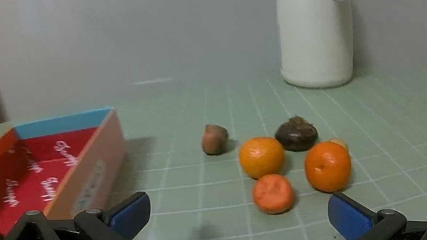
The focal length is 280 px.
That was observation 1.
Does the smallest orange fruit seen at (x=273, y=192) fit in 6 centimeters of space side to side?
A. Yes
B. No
A
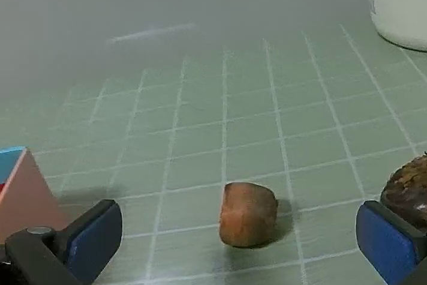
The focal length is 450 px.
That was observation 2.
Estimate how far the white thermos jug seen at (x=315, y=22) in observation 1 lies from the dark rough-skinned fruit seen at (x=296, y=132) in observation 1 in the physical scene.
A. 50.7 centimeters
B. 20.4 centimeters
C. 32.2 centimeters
B
